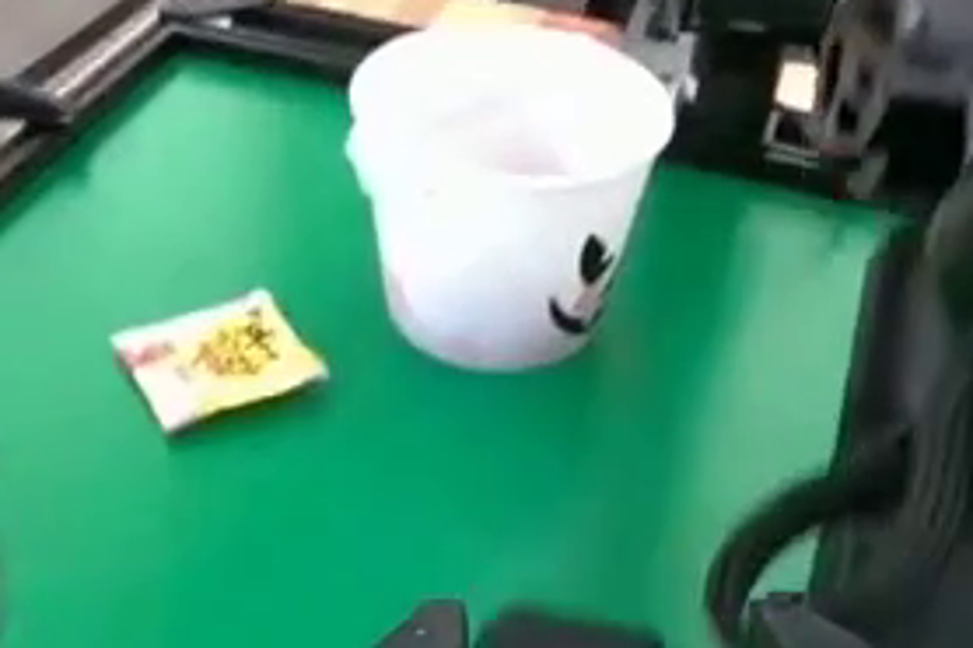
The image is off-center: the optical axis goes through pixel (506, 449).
Operator: What translation vector, in mm, points from the camera to the yellow candy packet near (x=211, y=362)? Axes: x right, y up, z forward.
Robot: (-137, 40, 527)
